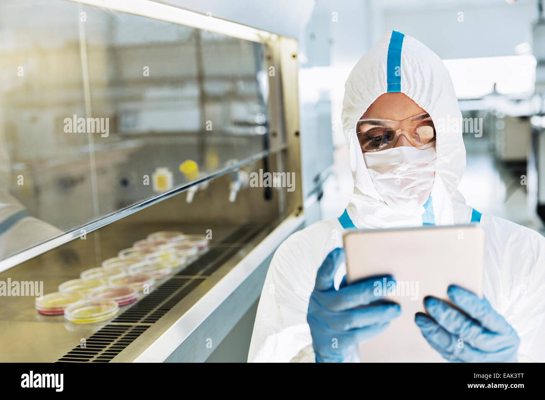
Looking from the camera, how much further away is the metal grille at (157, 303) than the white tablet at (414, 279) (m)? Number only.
0.52

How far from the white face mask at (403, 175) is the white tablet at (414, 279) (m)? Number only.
0.30

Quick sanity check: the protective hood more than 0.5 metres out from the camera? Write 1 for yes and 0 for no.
1

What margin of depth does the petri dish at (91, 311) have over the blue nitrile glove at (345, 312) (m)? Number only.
0.39

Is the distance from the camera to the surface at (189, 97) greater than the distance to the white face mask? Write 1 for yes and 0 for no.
1

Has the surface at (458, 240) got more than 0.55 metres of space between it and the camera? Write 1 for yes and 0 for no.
1

